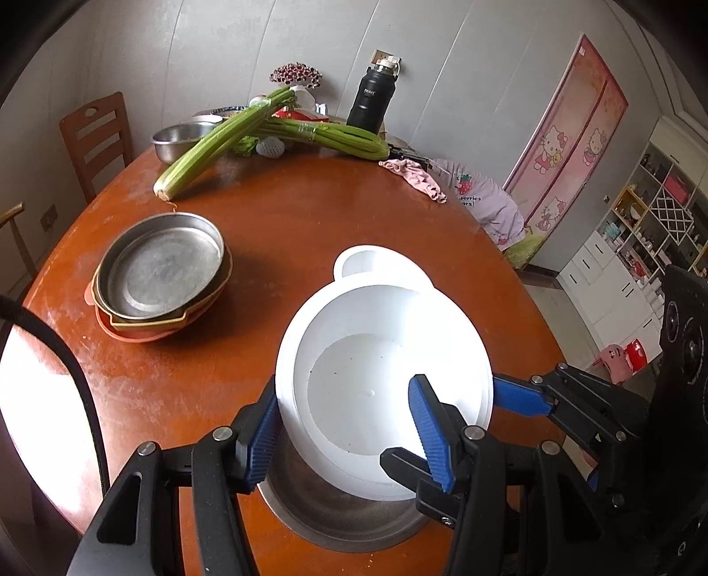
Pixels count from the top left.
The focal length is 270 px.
The spot at (x=339, y=112) sits 38.1 inches from the camera.
Checking the spot at (x=576, y=330) against the big white bowl at (x=385, y=386), the one with less depth is the big white bowl at (x=385, y=386).
The picture puts the worktop at (x=310, y=213) at a depth of 15.9 inches.
Taking depth into account, the spot at (x=131, y=324) and the big white bowl at (x=385, y=386) are 7.9 inches apart.
